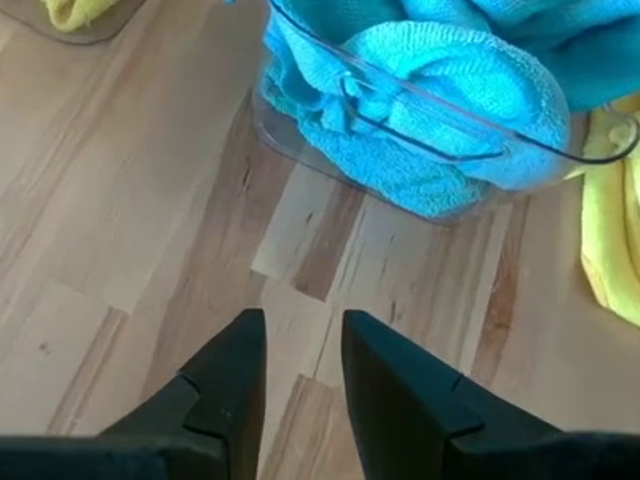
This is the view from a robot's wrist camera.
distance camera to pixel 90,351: 235 millimeters
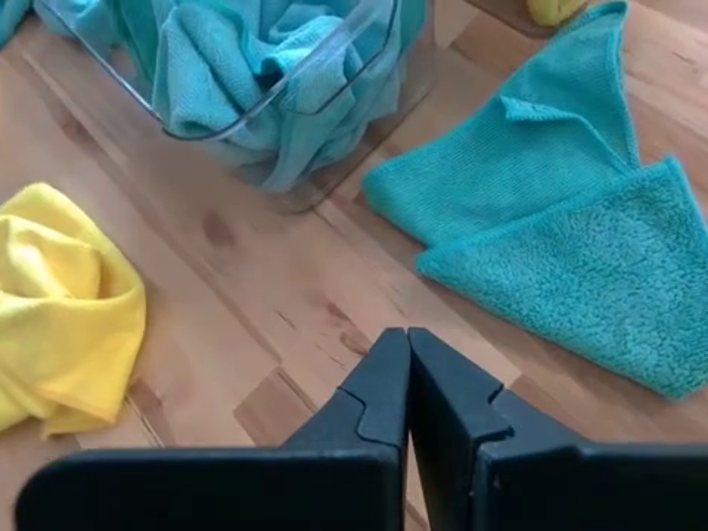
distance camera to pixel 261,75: 252 millimeters
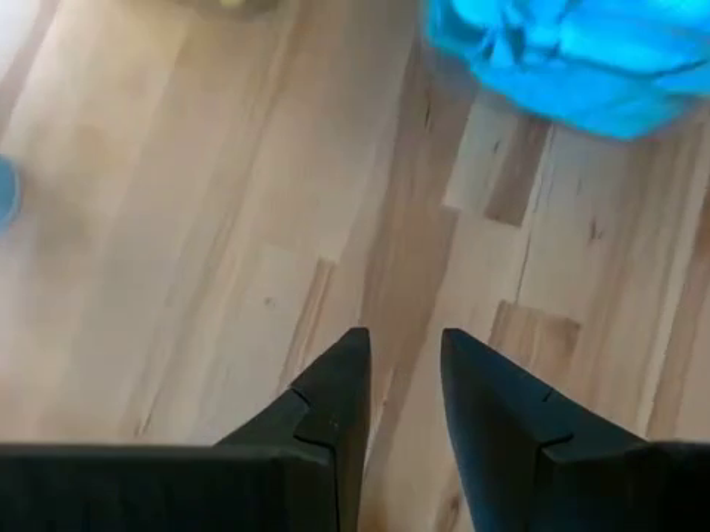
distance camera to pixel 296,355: 257 millimeters
